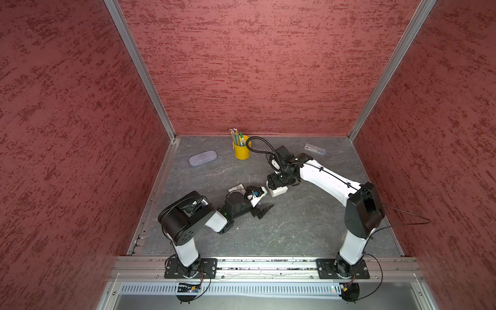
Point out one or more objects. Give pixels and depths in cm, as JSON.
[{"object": "purple glasses case", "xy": [202, 157], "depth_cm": 107.4}]
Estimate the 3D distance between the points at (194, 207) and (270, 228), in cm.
44.2
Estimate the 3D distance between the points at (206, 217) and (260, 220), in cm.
44.0
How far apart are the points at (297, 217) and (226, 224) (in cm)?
37.7
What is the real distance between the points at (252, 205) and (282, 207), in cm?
20.5
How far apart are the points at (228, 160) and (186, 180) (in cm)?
25.7
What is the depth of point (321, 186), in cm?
57.7
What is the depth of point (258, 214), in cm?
81.9
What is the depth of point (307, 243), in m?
0.82
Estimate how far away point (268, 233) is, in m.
0.85
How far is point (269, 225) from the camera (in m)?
0.87
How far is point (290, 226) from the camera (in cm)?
87.1
